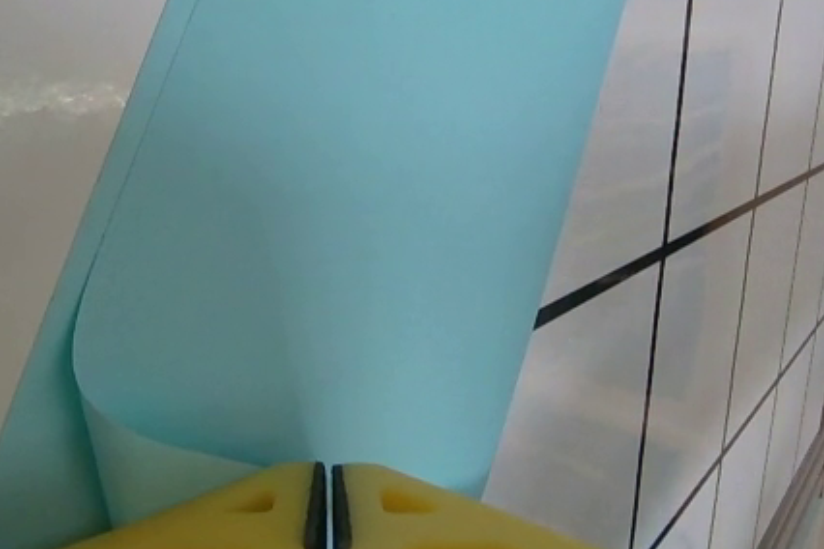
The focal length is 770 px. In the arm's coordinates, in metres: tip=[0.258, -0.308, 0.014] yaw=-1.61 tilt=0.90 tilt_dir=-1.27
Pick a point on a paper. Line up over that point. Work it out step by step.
Paper: pixel (360, 138)
Spot straight below the gripper: (287, 478)
Offset right in the image ~ 0.013 m
Offset up in the image ~ 0.043 m
Image right, in the arm's axes = (cos(yaw), sin(yaw)) = (cos(-1.61), sin(-1.61)) = (-0.039, -0.999)
Image up, in the arm's axes = (-sin(yaw), cos(yaw)) = (0.999, -0.039)
Move = offset right * image right + offset up * image up = 0.013 * (-0.039, -0.999) + 0.043 * (0.999, -0.039) = (0.042, -0.015) m
Target = tip + move = (0.258, -0.308) + (0.042, -0.015) = (0.300, -0.323) m
Distance to move = sqrt(0.042**2 + (-0.015)**2) = 0.045 m
Lined up before the move (within 0.02 m)? 0.045 >= 0.02, so no
